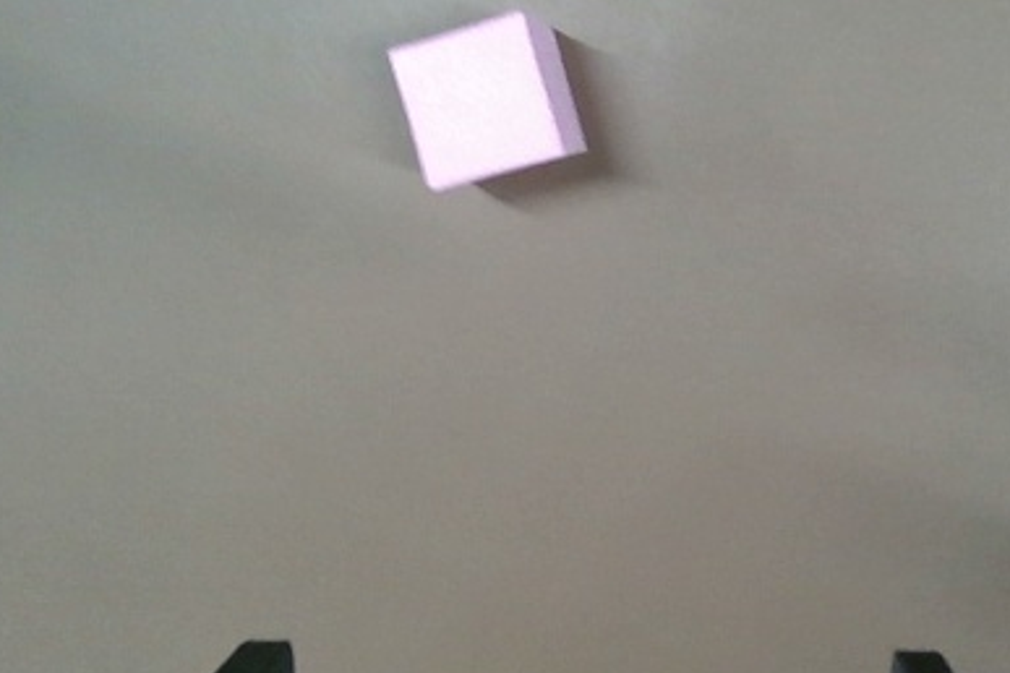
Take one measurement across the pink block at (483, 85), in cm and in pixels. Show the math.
True size ≈ 6.0 cm
Endpoints: (467, 27), (507, 170)
Size in the image = sqrt((507 - 467)^2 + (170 - 27)^2) = 148 px
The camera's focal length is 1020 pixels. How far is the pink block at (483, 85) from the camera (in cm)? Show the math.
Distance = focal length * true size / size in the image = 1020 * 6.0 / 148 = 41.4 cm
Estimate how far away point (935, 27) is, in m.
0.46
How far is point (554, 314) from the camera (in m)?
0.50
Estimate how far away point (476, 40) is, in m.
0.41
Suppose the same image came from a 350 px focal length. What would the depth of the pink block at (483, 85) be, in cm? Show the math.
Distance = focal length * true size / size in the image = 350 * 6.0 / 148 = 14.2 cm
